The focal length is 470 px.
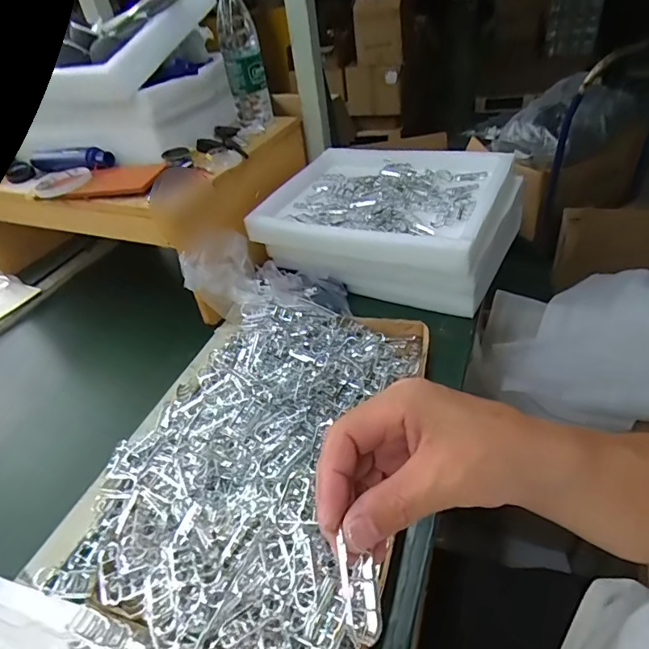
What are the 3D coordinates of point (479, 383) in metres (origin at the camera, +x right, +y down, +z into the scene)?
(0.371, 0.141, 1.119)

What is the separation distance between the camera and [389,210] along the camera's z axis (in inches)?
27.98

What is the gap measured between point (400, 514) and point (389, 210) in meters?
0.556

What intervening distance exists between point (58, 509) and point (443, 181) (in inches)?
36.23

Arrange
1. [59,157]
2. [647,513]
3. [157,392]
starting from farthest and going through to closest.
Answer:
[157,392] → [59,157] → [647,513]

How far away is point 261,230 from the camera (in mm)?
728

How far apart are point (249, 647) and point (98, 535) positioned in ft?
0.715

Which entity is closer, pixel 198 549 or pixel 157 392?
pixel 198 549

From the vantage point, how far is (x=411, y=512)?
0.745 ft

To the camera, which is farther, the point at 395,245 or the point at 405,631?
the point at 395,245

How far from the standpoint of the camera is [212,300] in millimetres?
695

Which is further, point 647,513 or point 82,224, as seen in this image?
point 82,224

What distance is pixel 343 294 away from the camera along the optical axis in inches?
29.51

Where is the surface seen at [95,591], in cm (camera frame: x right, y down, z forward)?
(-20.4, 23.8, 41.6)

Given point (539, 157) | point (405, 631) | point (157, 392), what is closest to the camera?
point (405, 631)

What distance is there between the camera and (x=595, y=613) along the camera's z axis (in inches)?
19.04

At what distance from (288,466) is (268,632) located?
0.132m

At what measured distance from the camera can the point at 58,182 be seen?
2.362 ft

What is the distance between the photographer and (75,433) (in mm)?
924

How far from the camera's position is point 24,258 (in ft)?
2.995

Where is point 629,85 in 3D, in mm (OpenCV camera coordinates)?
(987, -772, 1509)

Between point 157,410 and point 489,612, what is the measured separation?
0.486m

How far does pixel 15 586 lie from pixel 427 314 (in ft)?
1.941
